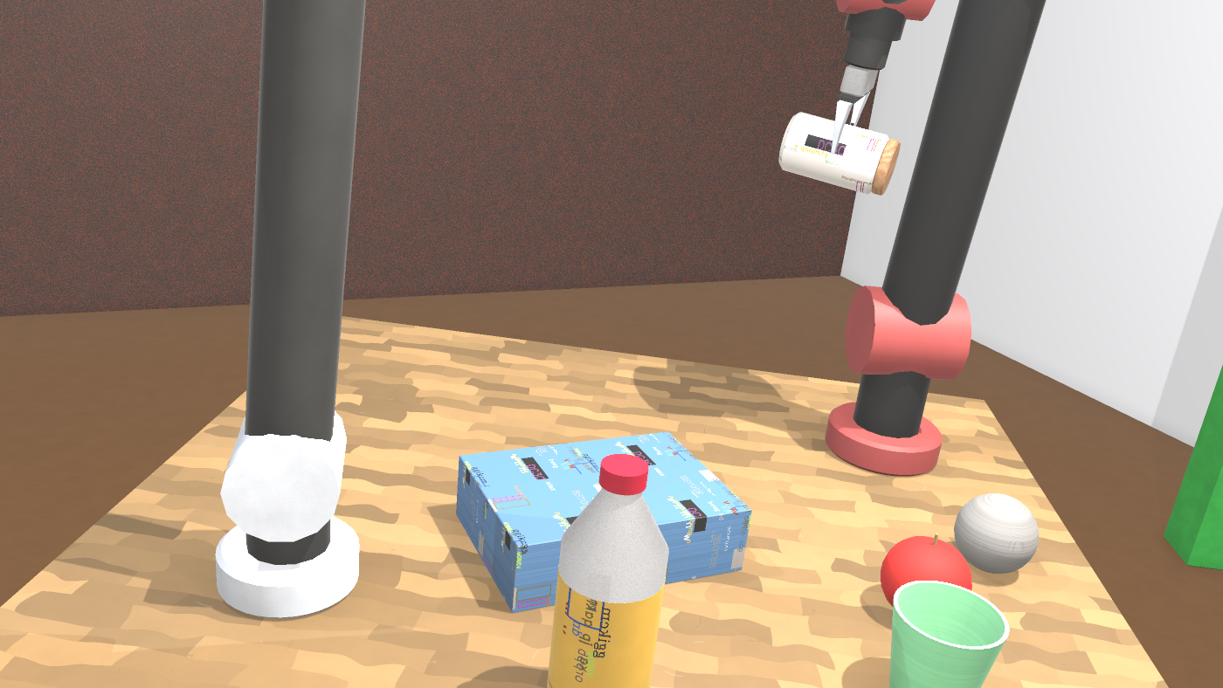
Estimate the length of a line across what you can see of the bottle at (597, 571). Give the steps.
True span ≈ 6.8 cm
Edges: (558, 568), (665, 578)
Apparent span = sqrt((665 - 558)^2 + (578 - 568)^2) = 107 px
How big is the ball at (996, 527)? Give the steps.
True span ≈ 7.0 cm
Edges: (996, 493), (996, 573)
Apparent span = 573 - 493 = 80 px
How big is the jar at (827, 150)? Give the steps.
True span ≈ 15.1 cm
Edges: (784, 138), (893, 169)
Apparent span = sqrt((893 - 784)^2 + (169 - 138)^2) = 113 px
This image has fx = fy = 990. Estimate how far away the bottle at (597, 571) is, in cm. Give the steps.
Distance = focal length * true span / apparent span = 990 * 6.8 / 107 = 62.9 cm
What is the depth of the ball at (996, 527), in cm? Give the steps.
Distance = focal length * true span / apparent span = 990 * 7.0 / 80 = 86.6 cm
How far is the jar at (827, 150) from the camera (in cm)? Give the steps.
Distance = focal length * true span / apparent span = 990 * 15.1 / 113 = 132.3 cm
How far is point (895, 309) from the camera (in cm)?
103.4
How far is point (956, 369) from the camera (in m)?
1.049
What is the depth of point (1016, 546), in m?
0.870
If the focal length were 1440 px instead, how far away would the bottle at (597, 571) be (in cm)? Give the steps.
Distance = focal length * true span / apparent span = 1440 * 6.8 / 107 = 91.5 cm
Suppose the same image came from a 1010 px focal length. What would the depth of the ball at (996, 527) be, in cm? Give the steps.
Distance = focal length * true span / apparent span = 1010 * 7.0 / 80 = 88.4 cm
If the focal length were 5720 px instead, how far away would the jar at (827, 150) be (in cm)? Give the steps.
Distance = focal length * true span / apparent span = 5720 * 15.1 / 113 = 764.4 cm
